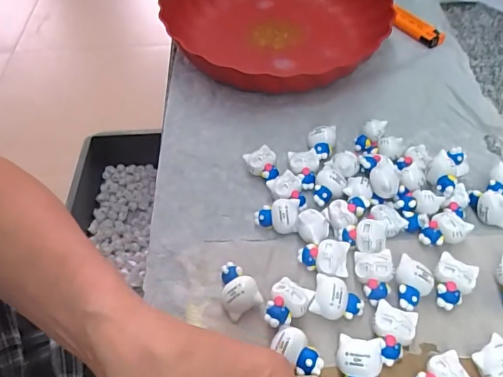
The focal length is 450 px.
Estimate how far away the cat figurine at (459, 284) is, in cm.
30.2
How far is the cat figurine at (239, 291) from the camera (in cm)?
30.1
